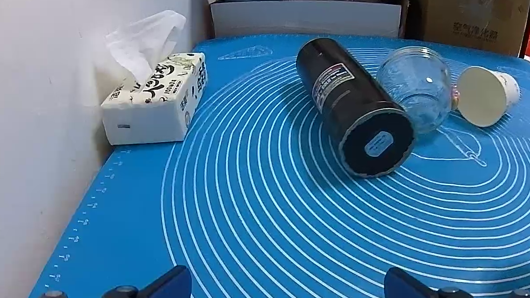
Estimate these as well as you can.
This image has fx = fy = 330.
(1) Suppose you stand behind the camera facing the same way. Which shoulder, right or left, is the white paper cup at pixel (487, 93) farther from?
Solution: left
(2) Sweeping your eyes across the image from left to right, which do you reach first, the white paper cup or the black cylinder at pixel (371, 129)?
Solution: the black cylinder
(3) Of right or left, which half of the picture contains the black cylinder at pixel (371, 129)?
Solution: right
